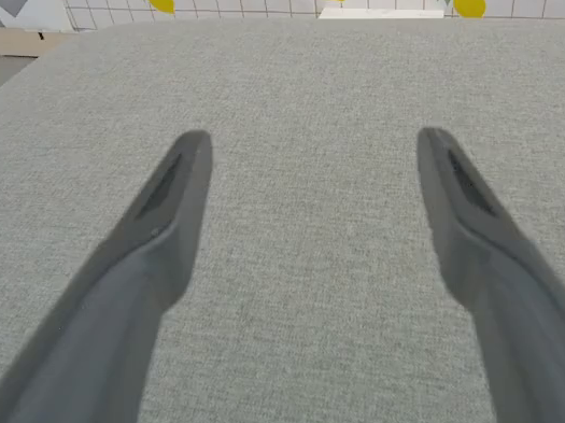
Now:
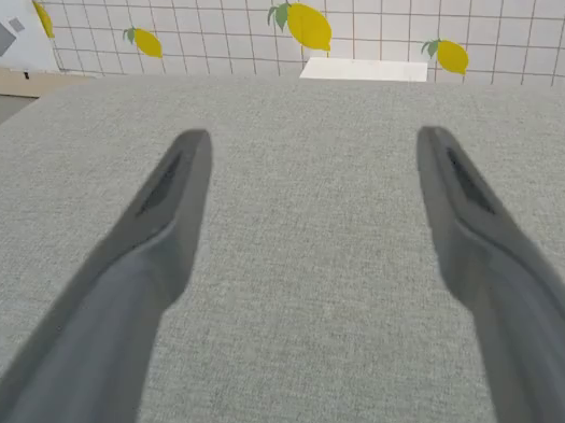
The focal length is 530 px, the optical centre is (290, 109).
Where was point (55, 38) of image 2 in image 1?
out of view
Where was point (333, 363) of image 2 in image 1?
[356, 277]
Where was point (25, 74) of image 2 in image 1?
[39, 35]
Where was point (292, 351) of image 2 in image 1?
[315, 268]
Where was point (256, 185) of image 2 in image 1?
[274, 117]
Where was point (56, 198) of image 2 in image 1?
[76, 136]
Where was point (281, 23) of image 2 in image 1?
out of view
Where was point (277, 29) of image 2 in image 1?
out of view
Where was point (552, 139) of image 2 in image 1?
out of view
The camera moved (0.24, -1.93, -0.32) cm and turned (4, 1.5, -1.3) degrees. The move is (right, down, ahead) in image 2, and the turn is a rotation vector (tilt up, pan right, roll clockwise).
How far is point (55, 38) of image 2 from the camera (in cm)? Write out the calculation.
Same point in image 1: out of view, so can't triangulate
Estimated depth ~ 115.4 cm
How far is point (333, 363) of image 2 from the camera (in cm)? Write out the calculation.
Same point in image 1: (356, 277)
Lens distortion: small
Corrected for the turn = (356, 277) rotated by (-4, -1.5, 1.3) degrees = (339, 320)
Disparity in y = 320 - 363 = -43 px
Pixels from centre = 320 - 109 = 211 px
Depth = (focal length * move down - pixels from centre * move ahead) / disparity = (530 * (-1.93) - 211 * (-0.32)) / (-43) = (-1022.9 - (-67.52)) / (-43) = -955.38 / (-43) = 22.2 cm
